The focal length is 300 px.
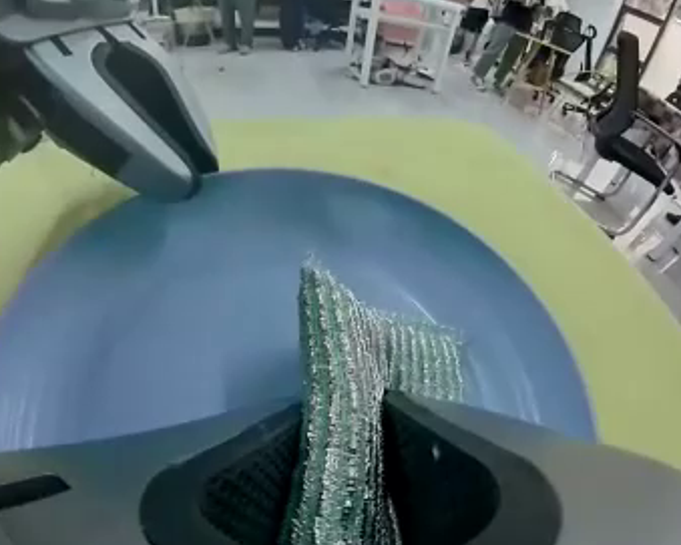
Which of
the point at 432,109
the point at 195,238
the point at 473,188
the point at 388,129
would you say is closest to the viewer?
the point at 195,238

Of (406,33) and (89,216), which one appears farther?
(406,33)

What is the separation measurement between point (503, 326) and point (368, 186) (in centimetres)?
10.6

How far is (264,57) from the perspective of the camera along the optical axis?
102.93 inches

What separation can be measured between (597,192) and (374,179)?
7.840 ft

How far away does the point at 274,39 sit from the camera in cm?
307.0

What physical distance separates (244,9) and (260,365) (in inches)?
135.08

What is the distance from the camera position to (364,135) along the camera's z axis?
0.276 meters

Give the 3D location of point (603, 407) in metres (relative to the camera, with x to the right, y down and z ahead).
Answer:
(0.146, 0.079, 0.130)

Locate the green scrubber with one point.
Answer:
[352,381]

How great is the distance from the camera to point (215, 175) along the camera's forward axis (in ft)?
0.522

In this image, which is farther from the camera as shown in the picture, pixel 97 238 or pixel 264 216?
pixel 264 216

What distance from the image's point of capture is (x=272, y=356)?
0.138 meters

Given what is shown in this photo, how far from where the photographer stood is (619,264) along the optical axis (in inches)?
7.84

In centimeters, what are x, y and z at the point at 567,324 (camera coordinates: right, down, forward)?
(14.1, 3.5, 16.2)

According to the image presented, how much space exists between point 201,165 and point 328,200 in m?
0.077

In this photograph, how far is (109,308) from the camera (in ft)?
0.417

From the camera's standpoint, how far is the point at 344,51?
2985 millimetres
